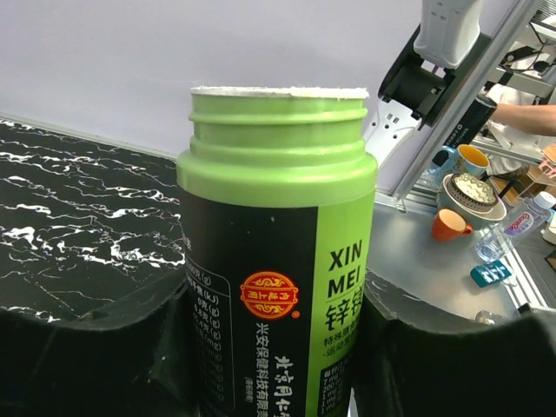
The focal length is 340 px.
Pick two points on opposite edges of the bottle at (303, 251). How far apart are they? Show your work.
True size ≈ 4.5 cm
Edge pixels: (185, 251), (367, 251)
Size in pixels = 367 - 185 = 182 px
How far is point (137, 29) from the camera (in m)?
0.61
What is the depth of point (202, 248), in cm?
7.7
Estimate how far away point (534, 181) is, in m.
2.42
